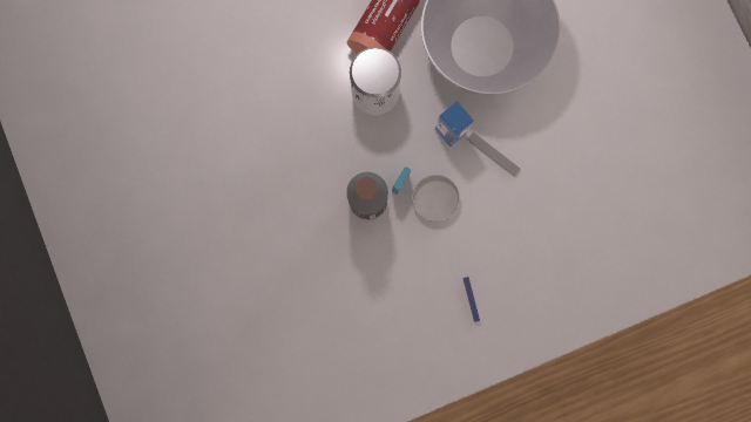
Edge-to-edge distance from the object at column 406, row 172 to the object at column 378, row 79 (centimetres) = 9.6
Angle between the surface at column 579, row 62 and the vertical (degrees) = 90
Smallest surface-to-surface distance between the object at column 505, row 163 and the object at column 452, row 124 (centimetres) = 0.7
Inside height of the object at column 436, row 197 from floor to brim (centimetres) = 1.1
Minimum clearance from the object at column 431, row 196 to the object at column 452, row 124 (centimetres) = 4.9
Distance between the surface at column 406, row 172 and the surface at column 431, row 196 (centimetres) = 7.1
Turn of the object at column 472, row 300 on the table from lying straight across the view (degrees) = 76
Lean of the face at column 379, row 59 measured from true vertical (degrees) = 90
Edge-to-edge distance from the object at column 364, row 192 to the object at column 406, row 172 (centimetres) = 1.0
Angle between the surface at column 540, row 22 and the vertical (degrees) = 31
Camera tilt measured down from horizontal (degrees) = 84
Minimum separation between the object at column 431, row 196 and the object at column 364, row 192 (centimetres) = 3.8
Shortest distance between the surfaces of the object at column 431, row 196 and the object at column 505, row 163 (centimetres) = 6.8
